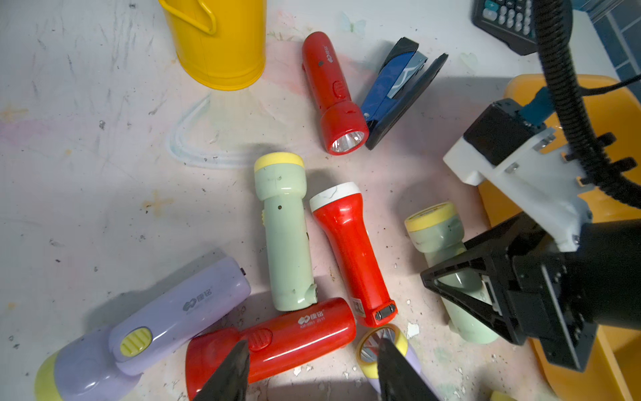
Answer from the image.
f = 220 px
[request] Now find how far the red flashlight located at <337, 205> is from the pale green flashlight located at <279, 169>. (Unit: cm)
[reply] 6 cm
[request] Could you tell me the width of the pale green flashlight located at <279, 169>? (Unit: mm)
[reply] 33 mm
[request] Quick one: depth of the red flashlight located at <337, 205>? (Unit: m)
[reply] 0.19 m
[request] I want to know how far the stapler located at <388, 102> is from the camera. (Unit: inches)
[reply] 10 in
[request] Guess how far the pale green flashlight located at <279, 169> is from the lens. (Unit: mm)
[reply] 184 mm
